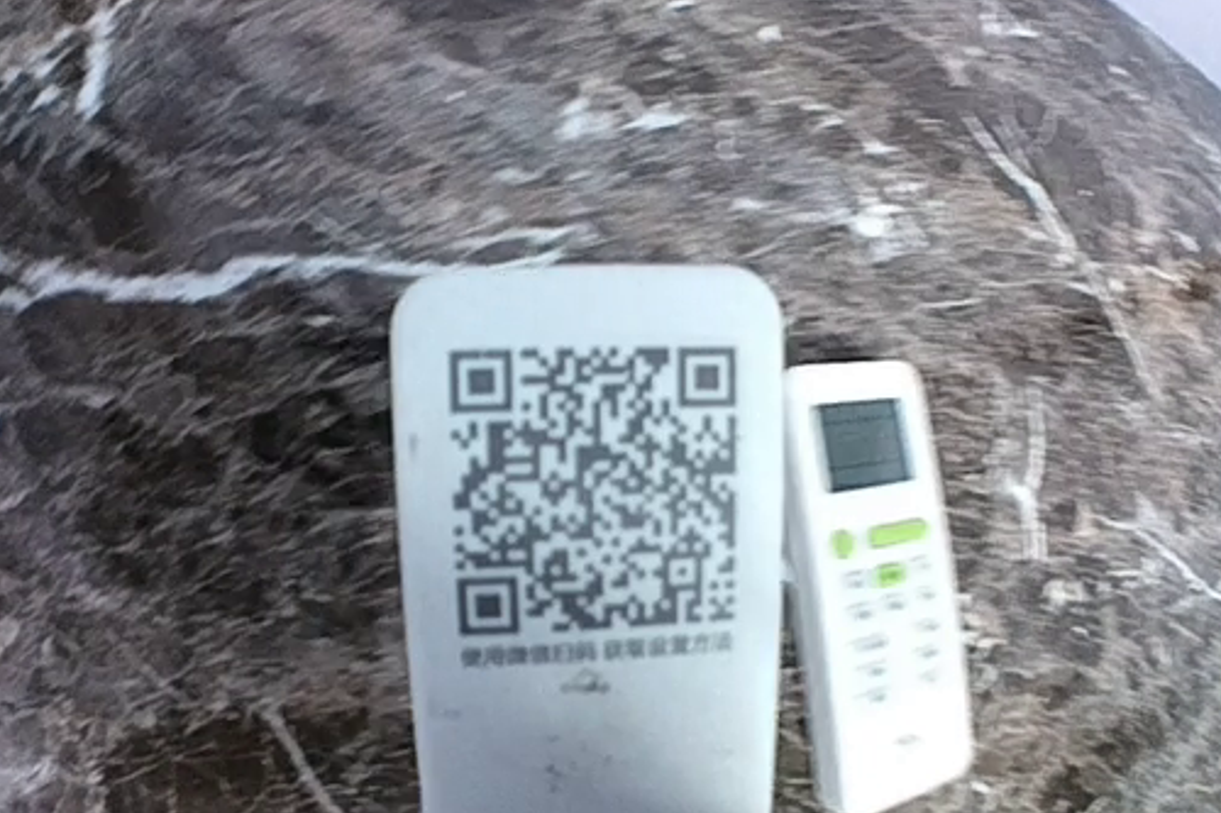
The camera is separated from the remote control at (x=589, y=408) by 7.3cm.
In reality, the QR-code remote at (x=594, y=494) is 2.5cm wide.
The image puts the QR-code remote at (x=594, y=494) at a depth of 7.3cm.
